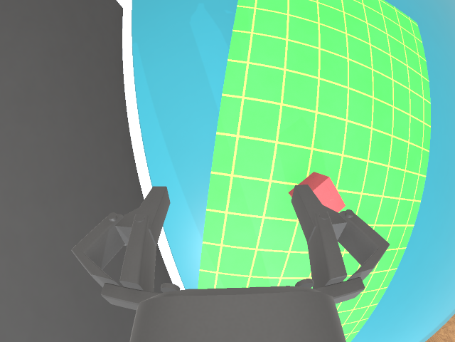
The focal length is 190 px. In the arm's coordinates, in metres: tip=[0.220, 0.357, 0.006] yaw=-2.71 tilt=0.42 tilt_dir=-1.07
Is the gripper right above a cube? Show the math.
Cube: at (323, 191)
Going straight down, the gripper lands at: (231, 175)
Gap right in the image ≈ 0.077 m
Gap up in the image ≈ -0.009 m
Image right, in the arm's axes = (cos(yaw), sin(yaw)) = (cos(-2.71), sin(-2.71)) = (-0.908, -0.418)
Image up, in the arm's axes = (-sin(yaw), cos(yaw)) = (0.418, -0.908)
Move = gap right × image right + gap up × image up = 0.077 × (-0.908, -0.418) + (-0.009) × (0.418, -0.908) = (-0.074, -0.024) m
Goal = tip + move = (0.220, 0.357) + (-0.074, -0.024) = (0.146, 0.333) m
Length of the move = √((-0.074)² + (-0.024)²) = 0.078 m
Lined up (within 0.02 m)? 0.078 ≥ 0.02, so no
